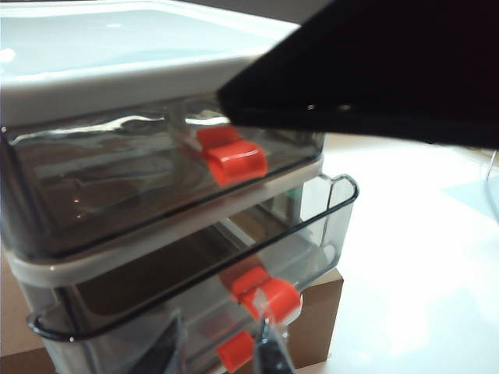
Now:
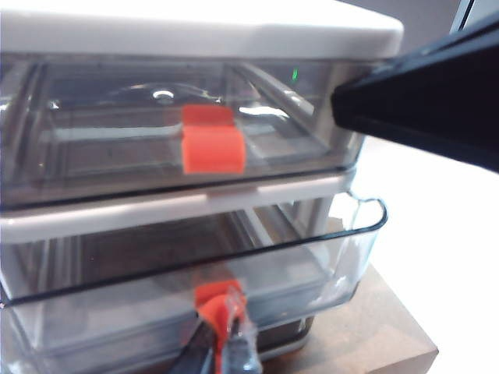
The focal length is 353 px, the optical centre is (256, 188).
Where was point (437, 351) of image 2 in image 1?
[342, 280]
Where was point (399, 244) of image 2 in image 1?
[361, 219]
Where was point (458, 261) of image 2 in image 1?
[414, 231]
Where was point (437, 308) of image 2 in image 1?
[386, 269]
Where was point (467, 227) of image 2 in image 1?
[429, 203]
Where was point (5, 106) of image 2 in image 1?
out of view
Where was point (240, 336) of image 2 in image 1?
on the gripper
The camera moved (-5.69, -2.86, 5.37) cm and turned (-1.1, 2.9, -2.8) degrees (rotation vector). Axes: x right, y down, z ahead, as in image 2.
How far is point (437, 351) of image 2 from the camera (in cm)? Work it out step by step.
In image 1: (342, 280)
Lens distortion: small
Corrected for the turn = (342, 280) rotated by (1.1, -2.9, 2.8) degrees = (319, 275)
Shift in x = 319 − 437 = -118 px
Pixels from centre = 319 − 256 = 63 px
Depth = (focal length × move right − pixels from centre × move ahead) ÷ shift = (353 × (-5.69) − 63 × 5.37) ÷ (-118) = (-2008.57 − 338.31) ÷ (-118) = -2346.88 ÷ (-118) = 19.9 cm
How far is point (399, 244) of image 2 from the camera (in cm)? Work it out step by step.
In image 1: (361, 219)
Lens distortion: small
Corrected for the turn = (361, 219) rotated by (1.1, -2.9, 2.8) degrees = (340, 216)
Shift in x = 340 − 399 = -59 px
Pixels from centre = 340 − 256 = 84 px
Depth = (focal length × move right − pixels from centre × move ahead) ÷ shift = (353 × (-5.69) − 84 × 5.37) ÷ (-59) = (-2008.57 − 451.08) ÷ (-59) = -2459.65 ÷ (-59) = 41.7 cm
